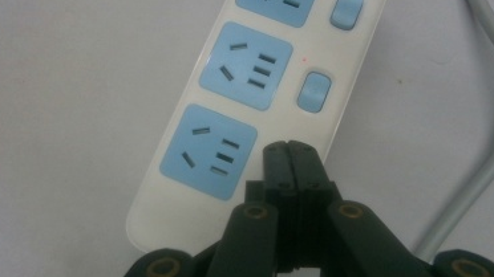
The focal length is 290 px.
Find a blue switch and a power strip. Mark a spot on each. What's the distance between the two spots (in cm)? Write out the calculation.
Blue switch: at (315, 89), depth ≈ 12.8 cm
Power strip: at (272, 81), depth ≈ 12.9 cm
Gap in the image plane ≈ 1.9 cm
Depth gap = 12.9 - 12.8 = 0.1 cm
Straight-line distance = √(gap in the image plane² + depth gap²) = √(1.9² + 0.1²) = 1.9 cm
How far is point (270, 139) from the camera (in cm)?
12.6
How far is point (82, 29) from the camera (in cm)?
16.4
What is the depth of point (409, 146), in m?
0.15
